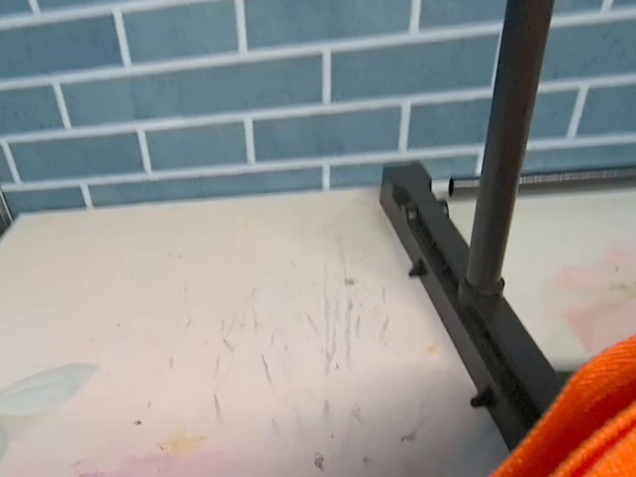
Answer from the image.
[request] Does the point at (368, 94) fall at a range of less than 81 cm from the camera?
[reply] yes
[request] Please tell me the depth of the point at (601, 46) as seen from the camera.
[reply] 44.1 cm
[request] Checking: how far is the point at (370, 241) from my camera right now?
[reply] 38.5 cm
[request] Distance, the point at (175, 91) to the point at (601, 46)?
[reply] 30.2 cm
[request] From where this photo was taken, how far away is the point at (175, 91)?
[reply] 43.6 cm
